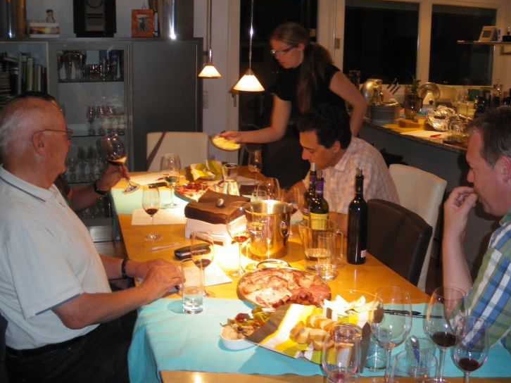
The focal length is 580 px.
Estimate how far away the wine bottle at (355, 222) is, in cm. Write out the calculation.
Edges: (357, 169), (357, 264)
Actual span ≈ 35.0 cm
Span in the image = 264 − 169 = 95 px
Depth = focal length × actual span ÷ span in the image = 580 × 35.0 ÷ 95 = 213.7 cm
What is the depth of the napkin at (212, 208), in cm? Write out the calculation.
Edges: (187, 203), (243, 213)
Actual span ≈ 24.6 cm
Span in the image = √((243 − 187)² + (213 − 203)²) = 57 px
Depth = focal length × actual span ÷ span in the image = 580 × 24.6 ÷ 57 = 250.3 cm
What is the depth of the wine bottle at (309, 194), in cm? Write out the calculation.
Edges: (315, 164), (304, 219)
Actual span ≈ 24.0 cm
Span in the image = √((315 − 304)² + (219 − 164)²) = 56 px
Depth = focal length × actual span ÷ span in the image = 580 × 24.0 ÷ 56 = 248.6 cm
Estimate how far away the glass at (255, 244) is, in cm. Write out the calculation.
Edges: (255, 219), (255, 268)
Actual span ≈ 17.8 cm
Span in the image = 268 − 219 = 49 px
Depth = focal length × actual span ÷ span in the image = 580 × 17.8 ÷ 49 = 210.7 cm
